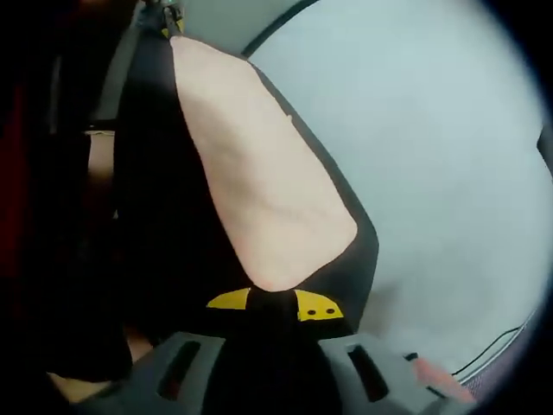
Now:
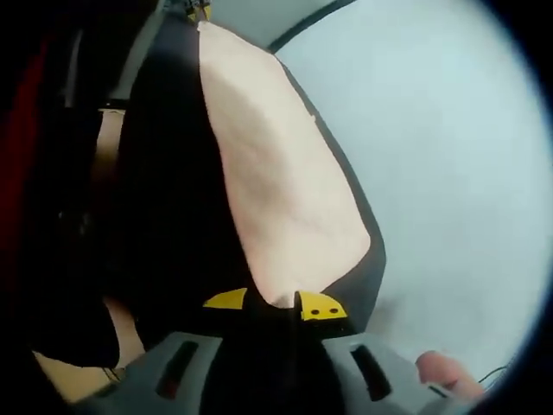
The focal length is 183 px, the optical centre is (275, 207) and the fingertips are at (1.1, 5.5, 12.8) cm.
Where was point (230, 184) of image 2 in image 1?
[214, 191]
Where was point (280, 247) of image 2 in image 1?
[267, 242]
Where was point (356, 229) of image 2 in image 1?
[340, 216]
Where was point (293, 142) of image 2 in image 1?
[269, 143]
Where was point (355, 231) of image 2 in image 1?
[339, 217]
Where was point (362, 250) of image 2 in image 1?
[349, 236]
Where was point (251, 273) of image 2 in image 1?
[244, 269]
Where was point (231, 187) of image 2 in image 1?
[215, 193]
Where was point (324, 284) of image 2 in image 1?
[310, 270]
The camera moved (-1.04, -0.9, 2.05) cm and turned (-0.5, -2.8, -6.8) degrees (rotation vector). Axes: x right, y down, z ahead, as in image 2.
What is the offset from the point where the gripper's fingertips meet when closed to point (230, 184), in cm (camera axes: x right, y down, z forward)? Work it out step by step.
Same point in image 1: (214, 191)
Lens distortion: small
Corrected for the turn = (214, 191) rotated by (0.5, 2.8, 6.8) degrees = (226, 183)
Parallax in x = 226 − 230 = -4 px, too small to triangulate
Depth by eye ≈ 14.6 cm
Right of the camera = (x − centre x) × depth / focal length = (230 − 275) × 14.6 / 183 = -3.6 cm
Down from the camera = (y − centre y) × depth / focal length = (184 − 207) × 14.6 / 183 = -1.8 cm
From the fingertips = (right, down, depth) − fingertips = (-3.6, -1.8, 14.6) − (1.1, 5.5, 12.8) = (-4.7, -7.3, 1.8) cm
Is that point where the fingertips would close? no
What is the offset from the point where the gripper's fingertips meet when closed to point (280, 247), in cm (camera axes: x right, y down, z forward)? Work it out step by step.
Same point in image 1: (267, 242)
Lens distortion: small
Corrected for the turn = (267, 242) rotated by (0.5, 2.8, 6.8) degrees = (272, 240)
Parallax in x = 272 − 280 = -8 px, too small to triangulate
Depth by eye ≈ 16.1 cm
Right of the camera = (x − centre x) × depth / focal length = (280 − 275) × 16.1 / 183 = 0.4 cm
Down from the camera = (y − centre y) × depth / focal length = (247 − 207) × 16.1 / 183 = 3.5 cm
From the fingertips = (right, down, depth) − fingertips = (0.4, 3.5, 16.1) − (1.1, 5.5, 12.8) = (-0.7, -2.0, 3.3) cm
Is that point where the fingertips would close? no
